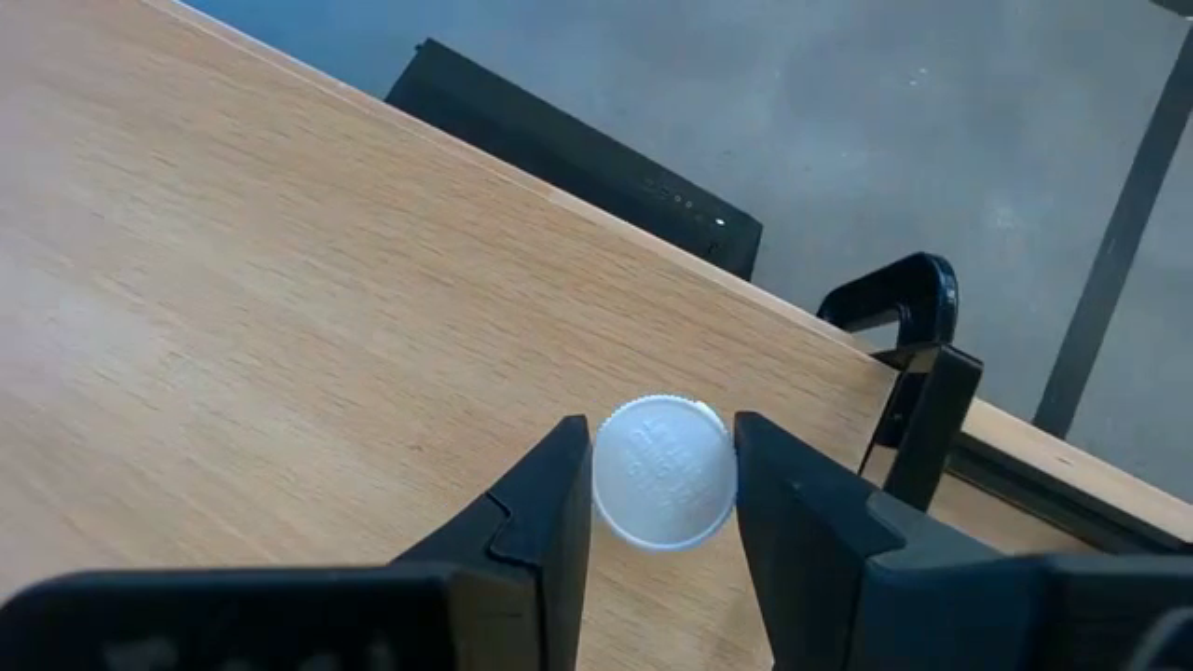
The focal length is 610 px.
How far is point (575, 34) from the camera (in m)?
1.237
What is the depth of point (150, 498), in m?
0.161
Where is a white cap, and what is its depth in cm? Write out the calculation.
Pixel: (664, 459)
Edges: (665, 396), (665, 550)
Apparent size = 550 − 396 = 154 px
Physical size ≈ 2.6 cm
Distance = focal length × physical size / apparent size = 610 × 2.6 / 154 = 10.3 cm
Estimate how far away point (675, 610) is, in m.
0.159
